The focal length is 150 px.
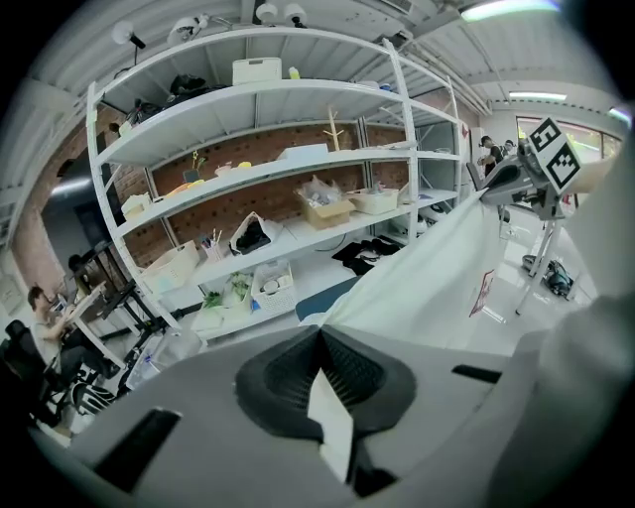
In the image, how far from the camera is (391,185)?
1.718 metres

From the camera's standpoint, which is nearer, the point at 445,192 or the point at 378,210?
the point at 378,210

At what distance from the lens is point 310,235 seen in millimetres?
860

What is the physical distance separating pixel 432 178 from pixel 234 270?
2.443 meters

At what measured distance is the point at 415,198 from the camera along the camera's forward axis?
3.413ft

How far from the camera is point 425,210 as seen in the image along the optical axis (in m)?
1.538

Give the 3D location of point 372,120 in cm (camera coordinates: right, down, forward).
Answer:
(56.6, -138.8, 120.7)

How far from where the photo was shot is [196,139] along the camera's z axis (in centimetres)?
73.1

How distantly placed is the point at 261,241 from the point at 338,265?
0.693 metres

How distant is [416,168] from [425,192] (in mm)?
659

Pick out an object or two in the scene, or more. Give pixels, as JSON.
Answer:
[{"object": "garment", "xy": [438, 283]}]

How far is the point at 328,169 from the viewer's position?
4.420 feet

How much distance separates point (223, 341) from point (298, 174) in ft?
5.032

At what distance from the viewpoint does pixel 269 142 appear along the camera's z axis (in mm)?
1065

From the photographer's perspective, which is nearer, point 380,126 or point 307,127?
point 307,127

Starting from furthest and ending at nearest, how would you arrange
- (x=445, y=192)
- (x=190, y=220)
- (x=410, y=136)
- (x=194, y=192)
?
(x=445, y=192) > (x=190, y=220) > (x=410, y=136) > (x=194, y=192)

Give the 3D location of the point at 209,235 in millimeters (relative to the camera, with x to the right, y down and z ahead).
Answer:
(-967, -159, 1166)

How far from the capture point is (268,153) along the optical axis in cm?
110.0
